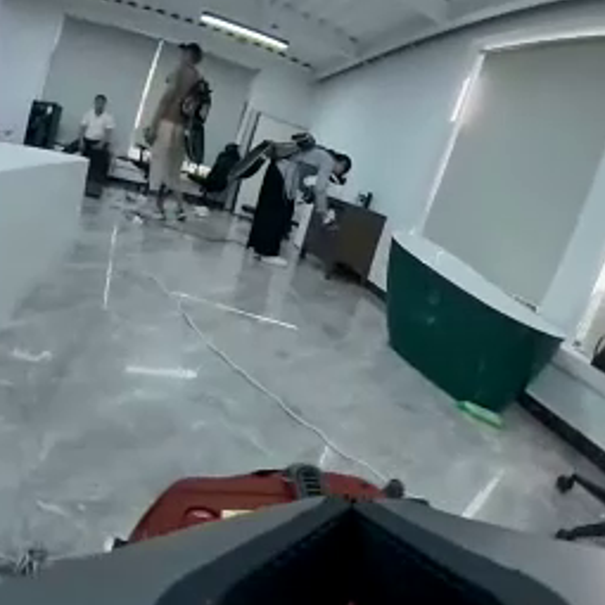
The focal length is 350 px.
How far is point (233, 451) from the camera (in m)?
0.94
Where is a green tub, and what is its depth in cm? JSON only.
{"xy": [480, 330], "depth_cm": 163.8}
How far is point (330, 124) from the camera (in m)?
4.99
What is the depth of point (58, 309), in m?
1.26
